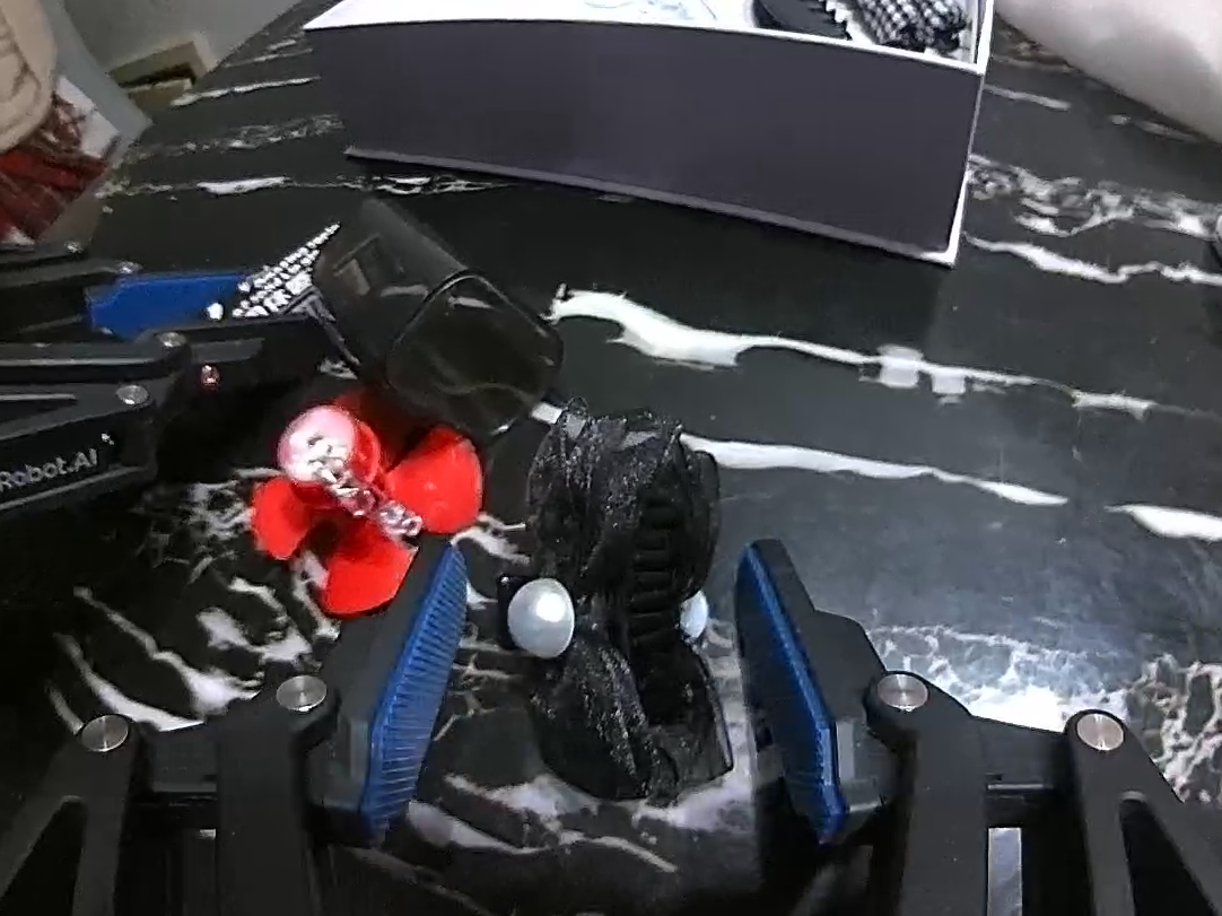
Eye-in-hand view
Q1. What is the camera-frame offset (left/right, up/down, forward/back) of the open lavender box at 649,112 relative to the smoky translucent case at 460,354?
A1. right 4.1 cm, then up 6.8 cm, then forward 4.7 cm

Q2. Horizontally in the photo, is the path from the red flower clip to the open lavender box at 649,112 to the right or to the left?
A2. right

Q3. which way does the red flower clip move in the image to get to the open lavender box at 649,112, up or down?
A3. up

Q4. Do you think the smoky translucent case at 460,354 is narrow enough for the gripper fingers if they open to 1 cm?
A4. nope

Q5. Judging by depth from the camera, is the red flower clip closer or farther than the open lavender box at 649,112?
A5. closer

